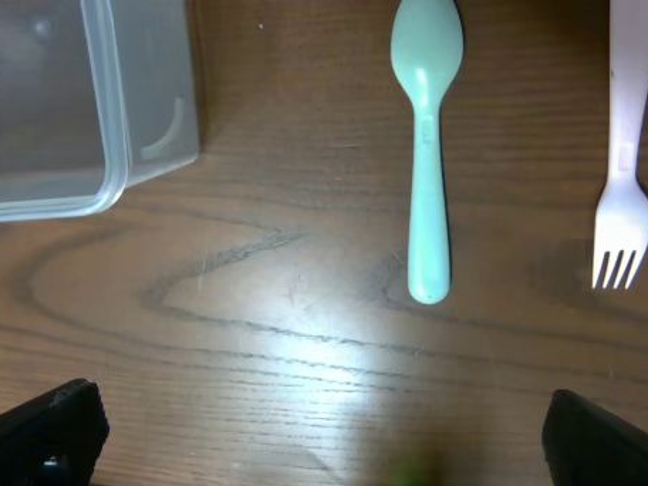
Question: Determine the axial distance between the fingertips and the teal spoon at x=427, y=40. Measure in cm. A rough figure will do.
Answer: 16 centimeters

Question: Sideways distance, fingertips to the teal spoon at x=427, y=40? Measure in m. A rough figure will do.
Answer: right 0.05 meters

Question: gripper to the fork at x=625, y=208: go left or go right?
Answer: right

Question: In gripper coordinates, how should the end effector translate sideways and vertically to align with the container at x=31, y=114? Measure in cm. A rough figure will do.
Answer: left 17 centimeters, up 3 centimeters

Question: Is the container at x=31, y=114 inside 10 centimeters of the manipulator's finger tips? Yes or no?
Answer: no

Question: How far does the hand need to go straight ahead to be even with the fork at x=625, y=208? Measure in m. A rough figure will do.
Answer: 0.14 meters

